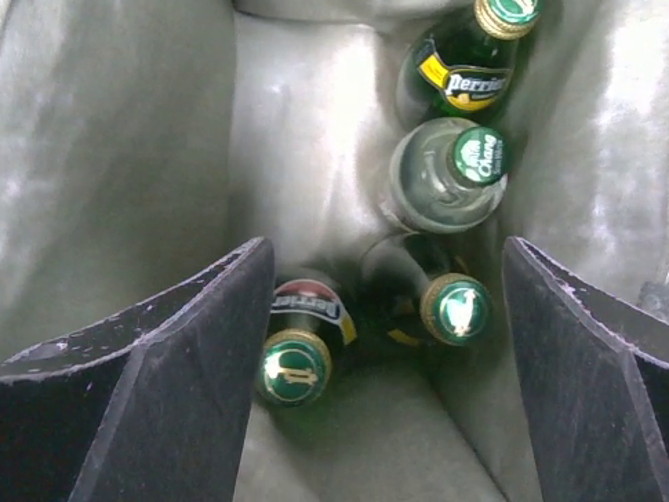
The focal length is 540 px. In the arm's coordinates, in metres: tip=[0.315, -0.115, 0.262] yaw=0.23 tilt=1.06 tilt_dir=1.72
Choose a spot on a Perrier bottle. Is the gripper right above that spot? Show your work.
Perrier bottle: at (493, 48)
Spot straight below the gripper: (340, 263)
Offset right in the picture ≈ 0.064 m
Offset up in the picture ≈ 0.102 m
Picture right, in the arm's axes = (cos(yaw), sin(yaw)) = (cos(0.23), sin(0.23)) = (0.974, 0.228)
Picture up, in the arm's axes = (-sin(yaw), cos(yaw)) = (-0.228, 0.974)
Move = offset right * picture right + offset up * picture up = 0.064 * (0.974, 0.228) + 0.102 * (-0.228, 0.974) = (0.039, 0.114) m
Goal = tip + move = (0.315, -0.115) + (0.039, 0.114) = (0.354, -0.001) m
Distance to move = sqrt(0.039^2 + 0.114^2) = 0.120 m
Lined up (within 0.02 m)? 0.120 >= 0.02, so no
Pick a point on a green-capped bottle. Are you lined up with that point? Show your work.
Green-capped bottle: at (453, 310)
Spot straight below the gripper: (340, 263)
Offset right in the picture ≈ 0.035 m
Offset up in the picture ≈ -0.022 m
Picture right, in the arm's axes = (cos(yaw), sin(yaw)) = (cos(0.23), sin(0.23)) = (0.974, 0.228)
Picture up, in the arm's axes = (-sin(yaw), cos(yaw)) = (-0.228, 0.974)
Move = offset right * picture right + offset up * picture up = 0.035 * (0.974, 0.228) + (-0.022) * (-0.228, 0.974) = (0.039, -0.013) m
Goal = tip + move = (0.315, -0.115) + (0.039, -0.013) = (0.354, -0.128) m
Distance to move = sqrt(0.039^2 + (-0.013)^2) = 0.041 m
Lined up (within 0.02 m)? 0.041 >= 0.02, so no
